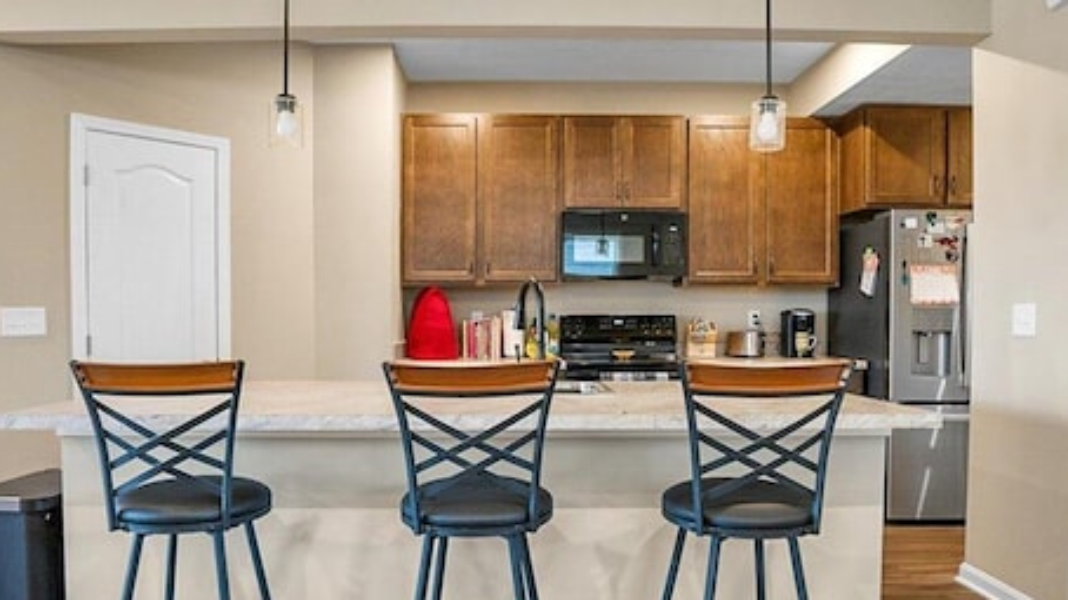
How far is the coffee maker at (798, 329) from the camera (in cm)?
494.7
